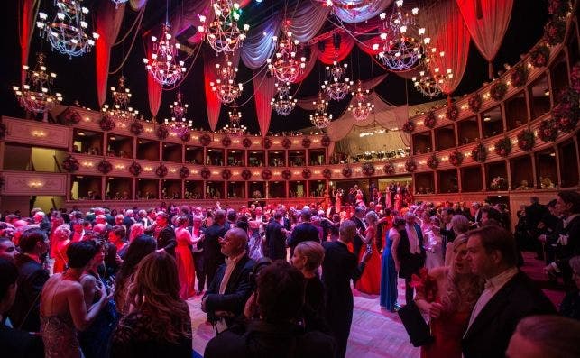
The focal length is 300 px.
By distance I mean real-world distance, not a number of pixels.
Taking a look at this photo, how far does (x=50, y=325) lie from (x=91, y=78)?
17147 mm

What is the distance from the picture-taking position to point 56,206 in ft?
49.3

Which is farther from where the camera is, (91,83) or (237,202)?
(237,202)

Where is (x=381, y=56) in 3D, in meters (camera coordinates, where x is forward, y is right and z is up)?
(9.07, 2.80, 3.76)

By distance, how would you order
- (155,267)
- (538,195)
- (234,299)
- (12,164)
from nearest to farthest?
(155,267)
(234,299)
(538,195)
(12,164)

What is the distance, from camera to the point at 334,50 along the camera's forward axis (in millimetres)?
13914

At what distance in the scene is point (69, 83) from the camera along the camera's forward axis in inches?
590

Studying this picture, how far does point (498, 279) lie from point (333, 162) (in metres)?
20.9

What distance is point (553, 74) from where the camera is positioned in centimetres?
923

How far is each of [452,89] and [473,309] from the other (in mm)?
12914

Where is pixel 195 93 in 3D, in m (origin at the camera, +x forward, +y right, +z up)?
(19.52, -6.25, 5.66)

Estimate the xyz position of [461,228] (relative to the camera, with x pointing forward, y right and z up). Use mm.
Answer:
(3613, 2095, -606)

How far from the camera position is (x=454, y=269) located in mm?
1899

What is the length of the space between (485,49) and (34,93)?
1547 centimetres

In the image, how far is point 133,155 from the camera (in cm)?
1759

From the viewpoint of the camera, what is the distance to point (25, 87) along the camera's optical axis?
9414mm

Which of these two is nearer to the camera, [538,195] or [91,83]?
[538,195]

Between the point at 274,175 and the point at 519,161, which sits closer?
the point at 519,161

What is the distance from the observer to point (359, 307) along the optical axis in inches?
195

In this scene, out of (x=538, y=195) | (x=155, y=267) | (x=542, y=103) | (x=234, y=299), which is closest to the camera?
(x=155, y=267)

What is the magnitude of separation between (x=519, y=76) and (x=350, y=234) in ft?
38.4

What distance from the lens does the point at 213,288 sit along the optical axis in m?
2.59

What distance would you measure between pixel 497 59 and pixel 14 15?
19.5 m
